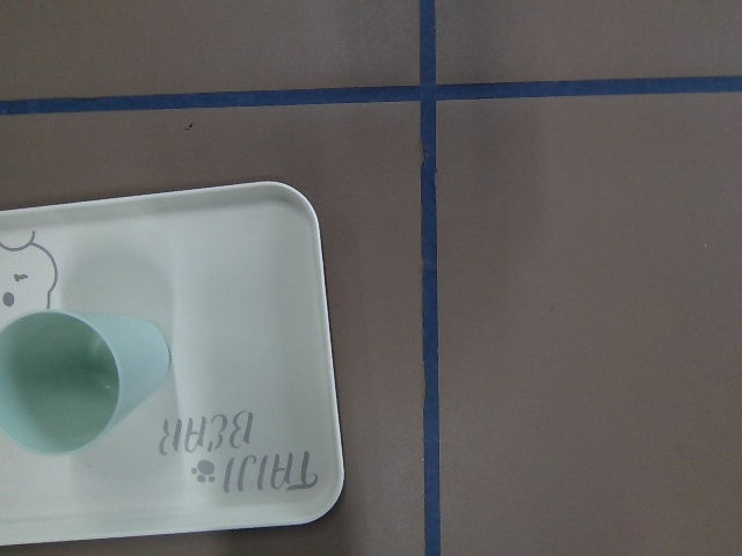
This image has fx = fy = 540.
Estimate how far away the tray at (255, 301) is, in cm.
35.9
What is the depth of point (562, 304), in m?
0.348
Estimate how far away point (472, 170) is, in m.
0.349
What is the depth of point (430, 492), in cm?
35.2
